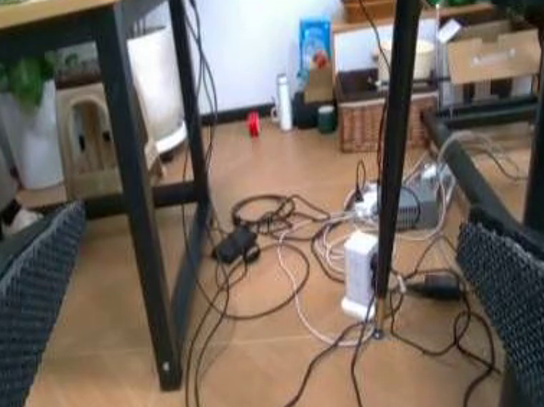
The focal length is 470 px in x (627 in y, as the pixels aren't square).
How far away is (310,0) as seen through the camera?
2575 millimetres

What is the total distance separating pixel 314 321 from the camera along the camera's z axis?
130.3 cm

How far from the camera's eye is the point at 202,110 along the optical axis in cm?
277.6

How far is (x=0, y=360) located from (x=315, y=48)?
8.112 feet

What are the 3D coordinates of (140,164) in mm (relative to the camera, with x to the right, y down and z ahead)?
(-282, -62, 980)

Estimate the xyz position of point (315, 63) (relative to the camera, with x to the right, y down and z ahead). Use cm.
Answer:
(22.7, -54.2, 244.4)

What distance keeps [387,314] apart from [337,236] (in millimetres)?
382

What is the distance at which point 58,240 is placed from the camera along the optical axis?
0.11 meters

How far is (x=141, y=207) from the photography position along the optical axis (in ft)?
3.30

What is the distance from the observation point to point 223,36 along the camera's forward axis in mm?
2651

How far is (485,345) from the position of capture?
3.799ft

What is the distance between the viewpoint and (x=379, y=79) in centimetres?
220.6

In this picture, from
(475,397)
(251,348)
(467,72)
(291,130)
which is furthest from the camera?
(291,130)

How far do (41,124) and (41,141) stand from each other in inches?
2.72

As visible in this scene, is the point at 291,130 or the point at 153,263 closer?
the point at 153,263

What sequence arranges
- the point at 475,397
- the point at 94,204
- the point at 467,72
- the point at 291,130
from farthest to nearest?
the point at 291,130 → the point at 467,72 → the point at 94,204 → the point at 475,397

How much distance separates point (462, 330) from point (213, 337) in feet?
2.15

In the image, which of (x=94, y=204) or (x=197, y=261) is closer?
(x=197, y=261)

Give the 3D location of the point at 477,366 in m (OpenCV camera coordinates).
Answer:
(0.479, 0.286, 1.114)

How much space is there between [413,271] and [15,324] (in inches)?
56.10

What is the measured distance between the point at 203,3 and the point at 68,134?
3.312 feet

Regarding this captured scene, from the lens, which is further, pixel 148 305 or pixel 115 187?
pixel 115 187

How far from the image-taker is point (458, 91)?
2.17m
